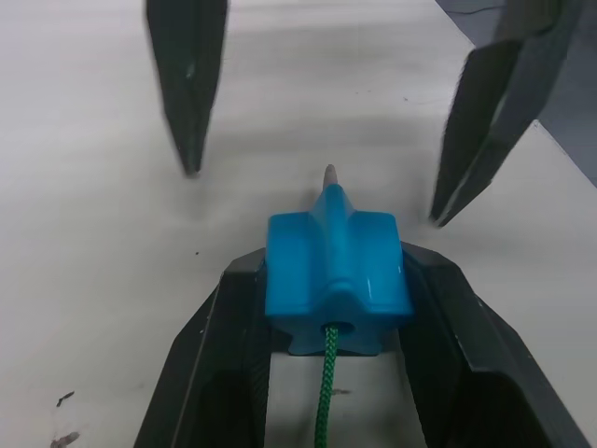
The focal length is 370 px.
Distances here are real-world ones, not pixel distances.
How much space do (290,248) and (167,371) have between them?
3.4cm

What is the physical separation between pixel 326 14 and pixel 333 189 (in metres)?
0.185

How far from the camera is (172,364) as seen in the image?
62 mm

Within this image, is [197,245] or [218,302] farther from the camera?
[197,245]

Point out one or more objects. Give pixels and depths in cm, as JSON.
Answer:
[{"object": "blue block", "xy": [336, 281], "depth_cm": 6.8}]

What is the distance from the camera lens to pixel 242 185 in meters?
0.128

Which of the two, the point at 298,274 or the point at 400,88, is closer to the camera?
the point at 298,274

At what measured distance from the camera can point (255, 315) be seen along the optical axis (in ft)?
0.217

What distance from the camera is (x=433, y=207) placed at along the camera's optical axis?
0.349 feet

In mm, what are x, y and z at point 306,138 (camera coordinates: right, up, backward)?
(3, 33, -145)

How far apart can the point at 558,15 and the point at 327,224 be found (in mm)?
61

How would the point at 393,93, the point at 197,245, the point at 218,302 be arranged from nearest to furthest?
the point at 218,302, the point at 197,245, the point at 393,93

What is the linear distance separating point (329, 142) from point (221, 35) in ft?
0.201

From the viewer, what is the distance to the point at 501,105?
7.8 centimetres

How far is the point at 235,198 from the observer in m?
0.124

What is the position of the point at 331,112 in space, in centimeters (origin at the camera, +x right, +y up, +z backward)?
(1.4, 4.7, -15.7)

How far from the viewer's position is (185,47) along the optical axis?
0.275ft

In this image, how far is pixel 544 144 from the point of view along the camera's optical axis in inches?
5.57
